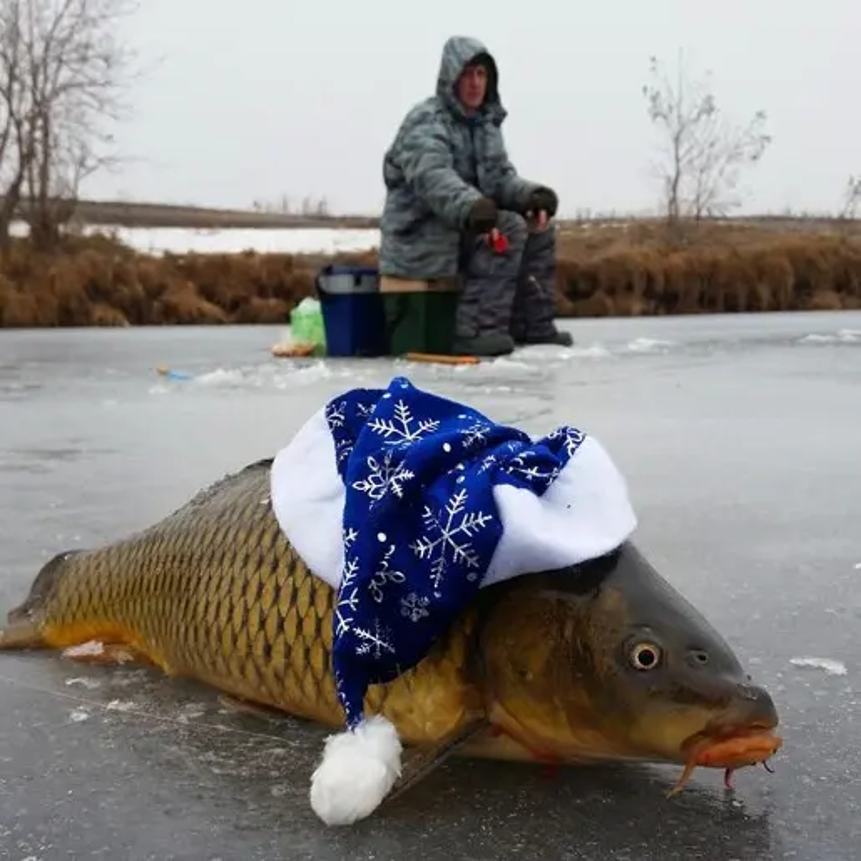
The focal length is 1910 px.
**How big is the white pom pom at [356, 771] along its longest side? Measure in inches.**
3.1 inches

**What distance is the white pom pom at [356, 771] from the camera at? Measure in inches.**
50.6 inches

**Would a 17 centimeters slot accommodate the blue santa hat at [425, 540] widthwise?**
no

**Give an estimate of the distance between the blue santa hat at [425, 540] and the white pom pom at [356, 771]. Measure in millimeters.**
163 millimeters

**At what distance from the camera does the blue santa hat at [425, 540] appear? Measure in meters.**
1.315 meters

